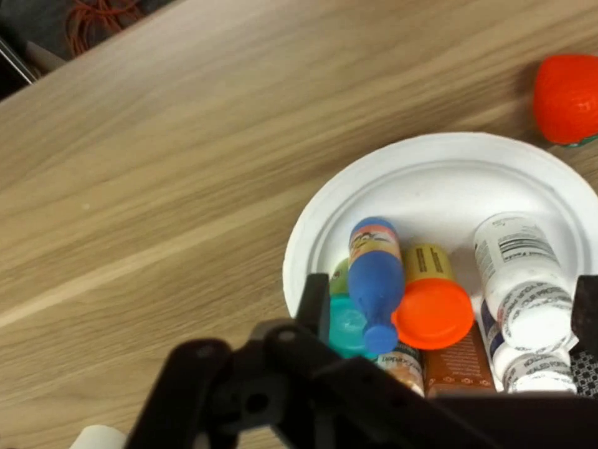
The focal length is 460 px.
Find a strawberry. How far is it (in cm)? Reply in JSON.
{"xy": [579, 85], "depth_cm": 22.2}
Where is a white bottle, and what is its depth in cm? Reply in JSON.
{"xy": [524, 281], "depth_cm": 24.3}
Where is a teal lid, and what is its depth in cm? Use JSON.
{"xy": [347, 318], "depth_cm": 27.1}
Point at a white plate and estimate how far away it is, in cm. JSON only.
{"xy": [438, 181], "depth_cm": 28.9}
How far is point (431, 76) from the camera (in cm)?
25.8
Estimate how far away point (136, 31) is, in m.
0.249
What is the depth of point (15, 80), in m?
1.225
